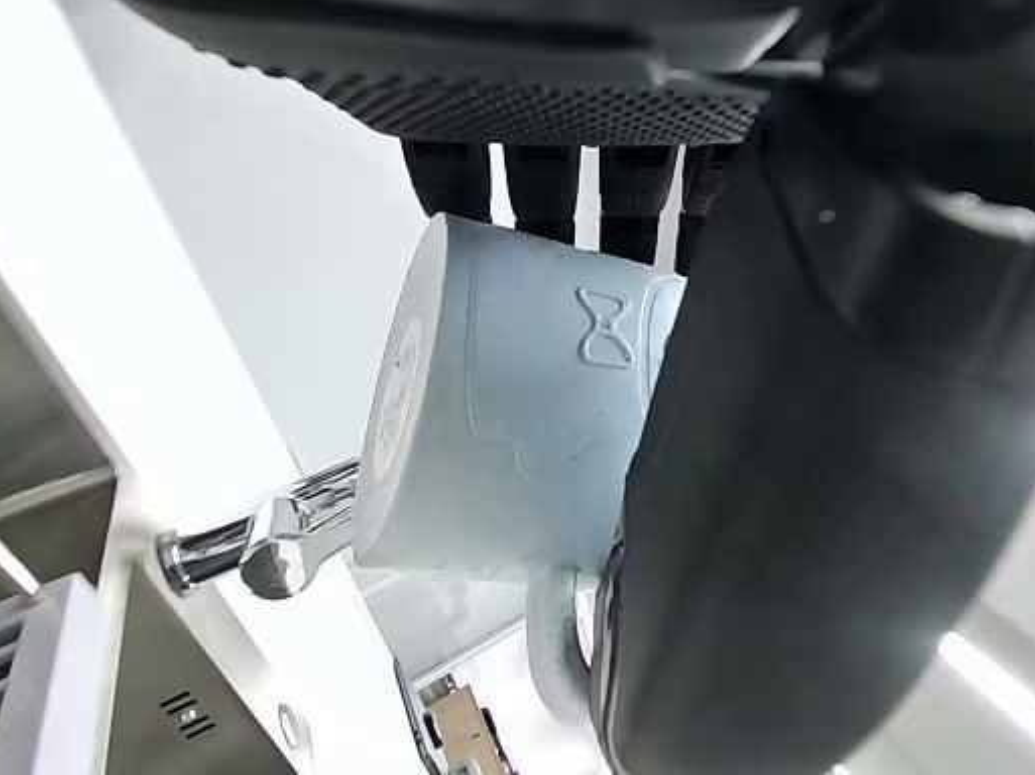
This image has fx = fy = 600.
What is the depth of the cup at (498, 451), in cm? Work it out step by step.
Real span ≈ 6.1 cm
Opposite edges: (467, 572), (554, 242)
Span in the image = √((554 − 467)² + (572 − 242)²) = 341 px
Depth = focal length × real span ÷ span in the image = 600 × 6.1 ÷ 341 = 10.7 cm
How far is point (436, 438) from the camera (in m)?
0.10
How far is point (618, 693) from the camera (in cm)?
7.4
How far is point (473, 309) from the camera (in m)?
0.10
